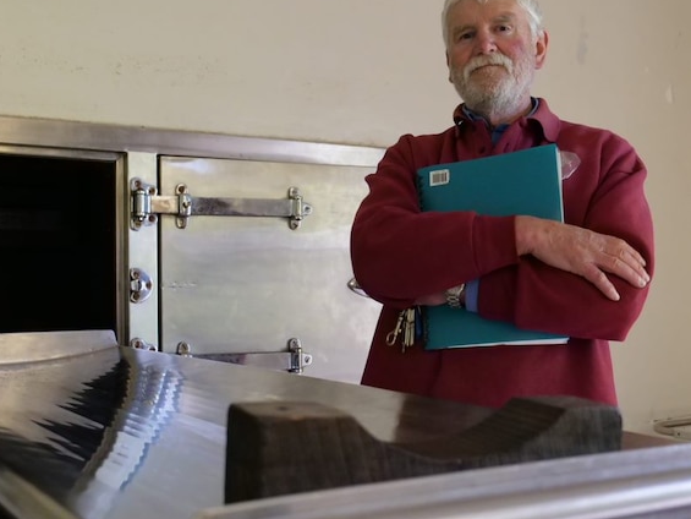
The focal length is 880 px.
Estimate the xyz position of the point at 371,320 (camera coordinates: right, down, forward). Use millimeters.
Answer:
(69, 162, 2353)

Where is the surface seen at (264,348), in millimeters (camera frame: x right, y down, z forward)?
(-199, 219, 2187)

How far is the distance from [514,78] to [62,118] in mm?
1074

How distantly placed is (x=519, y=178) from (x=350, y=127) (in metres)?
1.16

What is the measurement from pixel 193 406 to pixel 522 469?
0.47 metres

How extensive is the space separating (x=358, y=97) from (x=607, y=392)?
133 centimetres

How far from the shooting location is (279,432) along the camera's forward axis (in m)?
0.38

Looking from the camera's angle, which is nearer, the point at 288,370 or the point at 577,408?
the point at 577,408

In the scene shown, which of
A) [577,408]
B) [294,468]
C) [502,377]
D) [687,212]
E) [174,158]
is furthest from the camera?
[687,212]

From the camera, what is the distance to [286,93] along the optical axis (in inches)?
88.4

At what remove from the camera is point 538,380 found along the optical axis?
3.95 ft

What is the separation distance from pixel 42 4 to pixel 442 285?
1.25 m

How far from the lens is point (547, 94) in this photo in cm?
268

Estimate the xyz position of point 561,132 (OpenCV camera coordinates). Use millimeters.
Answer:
(333, -195, 1352)

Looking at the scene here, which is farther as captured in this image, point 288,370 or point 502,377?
point 288,370

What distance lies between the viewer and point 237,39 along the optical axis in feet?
7.15

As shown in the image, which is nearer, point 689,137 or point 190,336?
point 190,336

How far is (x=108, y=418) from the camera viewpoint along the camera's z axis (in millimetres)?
785

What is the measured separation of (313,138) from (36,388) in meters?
1.37

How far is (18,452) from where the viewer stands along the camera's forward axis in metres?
0.62

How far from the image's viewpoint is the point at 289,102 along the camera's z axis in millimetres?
2249

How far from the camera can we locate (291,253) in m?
2.24

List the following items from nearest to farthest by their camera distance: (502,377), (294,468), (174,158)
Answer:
(294,468) < (502,377) < (174,158)
